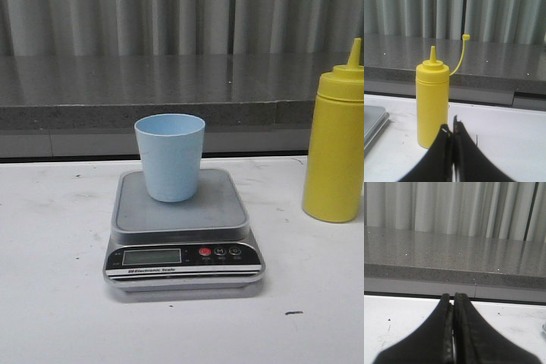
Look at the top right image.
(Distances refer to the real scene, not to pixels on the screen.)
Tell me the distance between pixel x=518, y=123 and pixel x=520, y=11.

789 mm

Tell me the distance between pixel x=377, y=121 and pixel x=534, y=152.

337 mm

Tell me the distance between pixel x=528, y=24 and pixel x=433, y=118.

935 mm

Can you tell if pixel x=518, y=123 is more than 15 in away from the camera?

Yes

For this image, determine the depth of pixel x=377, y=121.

401 mm

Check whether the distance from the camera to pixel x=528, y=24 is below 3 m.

Yes

